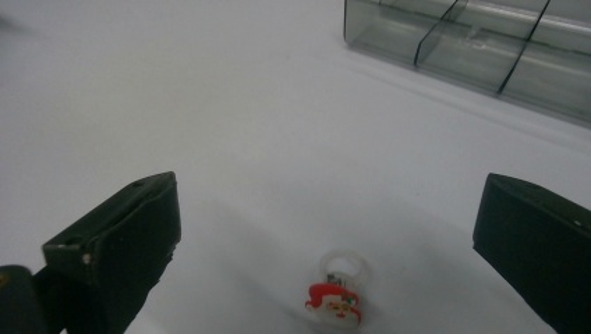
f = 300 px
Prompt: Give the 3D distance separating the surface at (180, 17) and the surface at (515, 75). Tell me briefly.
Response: Just about 29.8cm.

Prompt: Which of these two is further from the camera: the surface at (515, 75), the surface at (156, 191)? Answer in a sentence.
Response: The surface at (515, 75) is further.

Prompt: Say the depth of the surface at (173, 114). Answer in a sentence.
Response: It's about 22.0cm away.

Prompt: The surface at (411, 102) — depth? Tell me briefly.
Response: 21.1cm or so.

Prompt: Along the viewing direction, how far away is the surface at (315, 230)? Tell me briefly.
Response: Roughly 15.8cm.

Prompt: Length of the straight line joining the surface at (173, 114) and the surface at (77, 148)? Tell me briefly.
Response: About 6.7cm apart.

